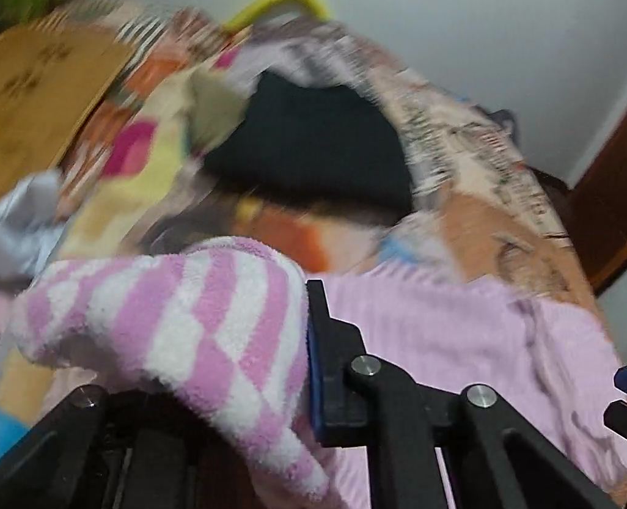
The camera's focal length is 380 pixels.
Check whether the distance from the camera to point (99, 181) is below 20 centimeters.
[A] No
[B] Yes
A
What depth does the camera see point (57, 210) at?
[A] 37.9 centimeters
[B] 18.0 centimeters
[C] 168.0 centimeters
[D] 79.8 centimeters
A
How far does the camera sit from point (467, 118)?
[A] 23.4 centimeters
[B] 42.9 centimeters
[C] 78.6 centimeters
C
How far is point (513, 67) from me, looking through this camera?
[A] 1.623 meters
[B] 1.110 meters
A
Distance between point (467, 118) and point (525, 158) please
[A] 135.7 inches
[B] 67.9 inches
B
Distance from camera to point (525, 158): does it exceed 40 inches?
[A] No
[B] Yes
B
